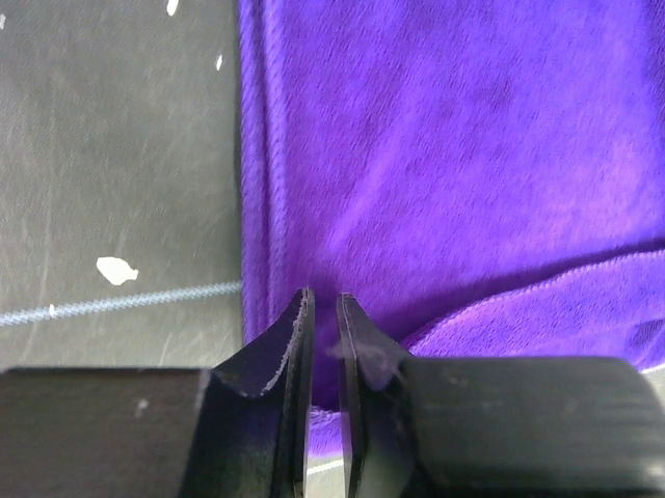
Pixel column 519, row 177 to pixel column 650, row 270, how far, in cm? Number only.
10
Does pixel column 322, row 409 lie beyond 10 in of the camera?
no
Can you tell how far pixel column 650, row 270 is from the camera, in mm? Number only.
201
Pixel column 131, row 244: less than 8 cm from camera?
no
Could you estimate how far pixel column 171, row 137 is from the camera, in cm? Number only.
12
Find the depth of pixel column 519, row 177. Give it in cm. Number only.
16
